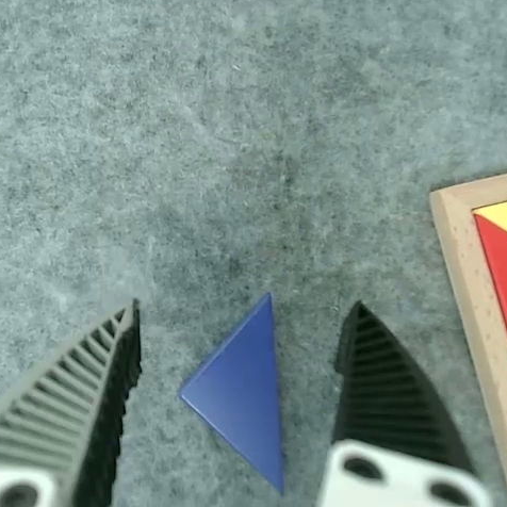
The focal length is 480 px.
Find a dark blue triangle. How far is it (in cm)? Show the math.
Position in the image: (241, 395)
Edges: (181, 398), (279, 392)
Size in the image = √((279 − 181)² + (398 − 392)²) = 98 px
True size ≈ 3.4 cm
Depth = focal length × true size ÷ size in the image = 480 × 3.4 ÷ 98 = 16.7 cm
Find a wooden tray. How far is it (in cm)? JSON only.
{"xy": [459, 251], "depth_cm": 17.3}
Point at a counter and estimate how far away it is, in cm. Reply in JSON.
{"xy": [62, 124], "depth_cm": 18.4}
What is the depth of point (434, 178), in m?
0.18
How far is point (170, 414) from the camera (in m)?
0.17
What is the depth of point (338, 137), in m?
0.19
